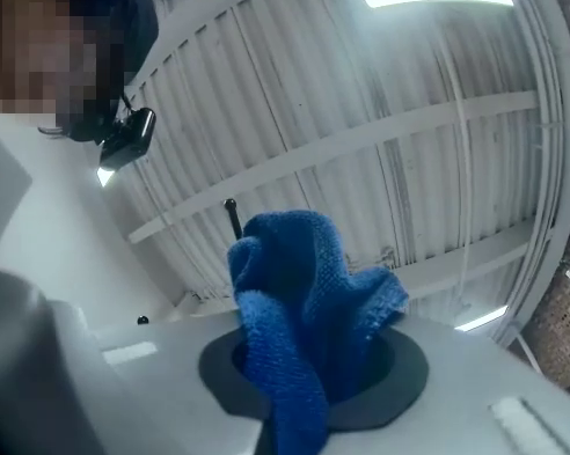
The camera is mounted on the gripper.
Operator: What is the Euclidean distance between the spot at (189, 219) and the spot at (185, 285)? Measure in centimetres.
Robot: 158.3 cm
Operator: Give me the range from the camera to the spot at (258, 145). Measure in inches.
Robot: 60.1 in
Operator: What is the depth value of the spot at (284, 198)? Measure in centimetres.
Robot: 172.9 cm
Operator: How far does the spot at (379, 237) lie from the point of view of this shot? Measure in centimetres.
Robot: 165.8 cm
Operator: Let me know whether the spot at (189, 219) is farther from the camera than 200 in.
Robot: No
